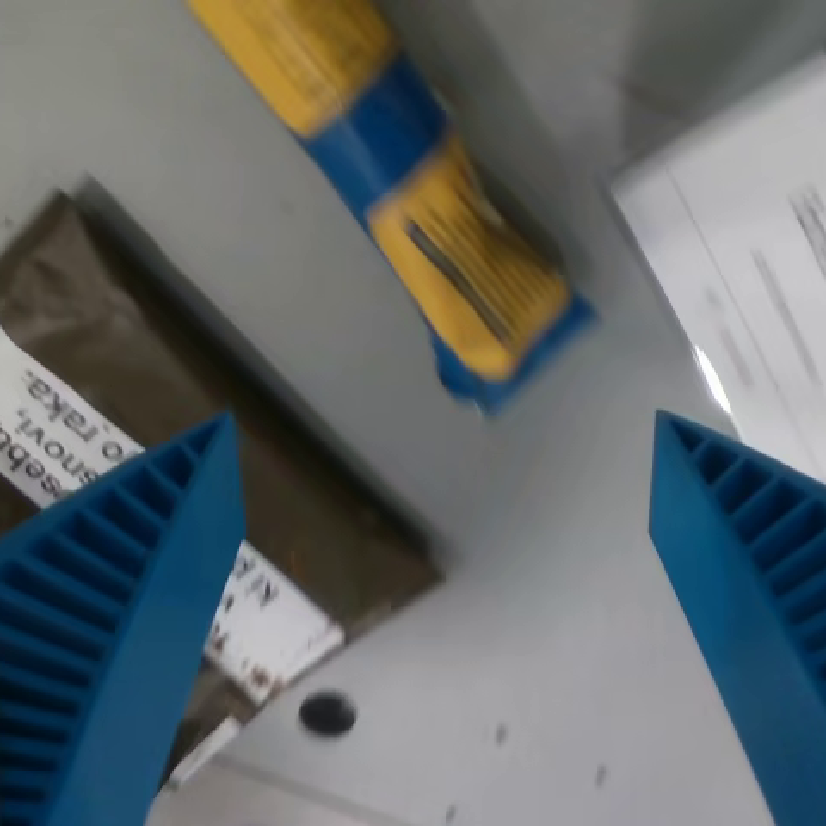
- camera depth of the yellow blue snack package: 9 inches
